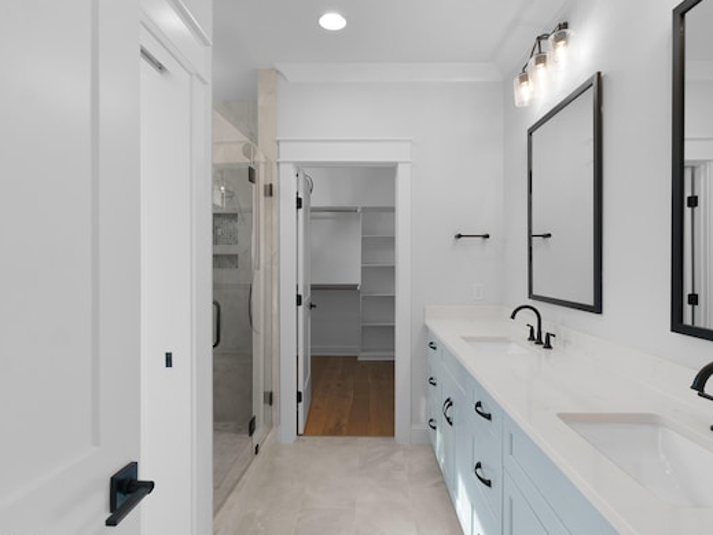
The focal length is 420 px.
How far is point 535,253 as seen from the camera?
244 centimetres

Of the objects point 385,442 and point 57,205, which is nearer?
point 57,205

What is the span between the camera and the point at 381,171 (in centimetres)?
569

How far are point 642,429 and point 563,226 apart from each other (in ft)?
3.96

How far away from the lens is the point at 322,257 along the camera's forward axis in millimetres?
5923

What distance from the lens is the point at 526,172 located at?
259 centimetres

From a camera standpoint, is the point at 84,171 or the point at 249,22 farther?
the point at 249,22

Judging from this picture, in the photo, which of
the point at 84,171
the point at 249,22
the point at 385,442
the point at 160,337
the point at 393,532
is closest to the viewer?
the point at 84,171

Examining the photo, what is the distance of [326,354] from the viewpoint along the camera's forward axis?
19.5ft

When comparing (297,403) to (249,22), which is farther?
(297,403)

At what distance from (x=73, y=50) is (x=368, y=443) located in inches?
114

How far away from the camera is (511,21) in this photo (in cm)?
243

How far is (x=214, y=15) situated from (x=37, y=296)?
237 centimetres

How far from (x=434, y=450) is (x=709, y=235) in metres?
2.16

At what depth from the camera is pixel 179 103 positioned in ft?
4.69

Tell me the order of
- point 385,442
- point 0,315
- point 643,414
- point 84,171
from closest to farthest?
1. point 0,315
2. point 84,171
3. point 643,414
4. point 385,442

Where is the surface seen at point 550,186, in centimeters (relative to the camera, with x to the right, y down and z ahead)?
(107, -45, 227)

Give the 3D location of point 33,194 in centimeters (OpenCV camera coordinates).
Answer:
(-47, -11, 62)

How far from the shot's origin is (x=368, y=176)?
5680 millimetres

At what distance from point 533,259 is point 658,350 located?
1.12m

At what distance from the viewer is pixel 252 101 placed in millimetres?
3649

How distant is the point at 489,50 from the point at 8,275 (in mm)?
2974

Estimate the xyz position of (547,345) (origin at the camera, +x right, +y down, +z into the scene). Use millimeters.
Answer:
(959, 394, 2045)
